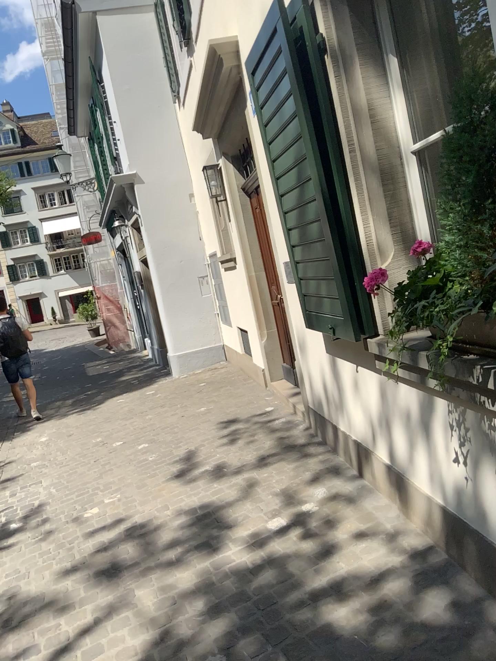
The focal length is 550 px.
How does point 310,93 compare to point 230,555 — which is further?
point 230,555

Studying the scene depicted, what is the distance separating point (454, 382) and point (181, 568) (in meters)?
1.65

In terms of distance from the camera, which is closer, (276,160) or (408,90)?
(408,90)

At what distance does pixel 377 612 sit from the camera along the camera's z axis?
6.58ft

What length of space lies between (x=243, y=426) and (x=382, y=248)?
260 cm

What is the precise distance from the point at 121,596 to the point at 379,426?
4.80 ft

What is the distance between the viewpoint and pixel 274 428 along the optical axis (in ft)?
14.3

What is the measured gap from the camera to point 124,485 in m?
3.92

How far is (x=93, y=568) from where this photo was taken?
9.42 ft

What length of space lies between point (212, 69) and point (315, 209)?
2.30 m

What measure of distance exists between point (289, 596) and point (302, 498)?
85 cm

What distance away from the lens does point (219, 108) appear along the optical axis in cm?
445

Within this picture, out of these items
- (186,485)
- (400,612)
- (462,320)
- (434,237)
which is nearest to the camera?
(462,320)

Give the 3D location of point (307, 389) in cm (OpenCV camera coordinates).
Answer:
(44, 46, 413)

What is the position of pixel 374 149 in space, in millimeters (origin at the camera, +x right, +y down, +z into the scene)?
(526, -749, 2311)

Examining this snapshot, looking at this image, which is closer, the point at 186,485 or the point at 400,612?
the point at 400,612

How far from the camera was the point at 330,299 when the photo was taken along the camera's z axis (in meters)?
2.66

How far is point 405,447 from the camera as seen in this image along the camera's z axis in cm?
247

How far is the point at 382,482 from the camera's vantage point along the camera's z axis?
9.11ft

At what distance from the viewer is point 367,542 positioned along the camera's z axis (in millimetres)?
2447

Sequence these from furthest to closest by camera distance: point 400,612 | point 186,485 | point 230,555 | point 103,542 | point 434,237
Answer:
point 186,485 > point 103,542 > point 230,555 > point 434,237 > point 400,612

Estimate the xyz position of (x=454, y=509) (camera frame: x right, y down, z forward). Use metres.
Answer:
(0.77, 0.68, 2.07)

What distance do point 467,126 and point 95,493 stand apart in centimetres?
334
